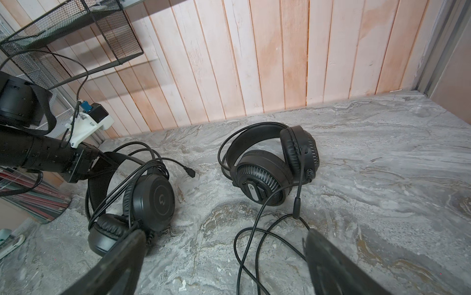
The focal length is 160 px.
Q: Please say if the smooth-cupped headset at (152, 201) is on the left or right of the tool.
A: left
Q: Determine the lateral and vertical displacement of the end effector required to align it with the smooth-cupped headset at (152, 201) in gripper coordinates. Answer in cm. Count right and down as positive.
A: [-12.1, 12.6]
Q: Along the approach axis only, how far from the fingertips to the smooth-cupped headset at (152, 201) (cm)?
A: 15.5
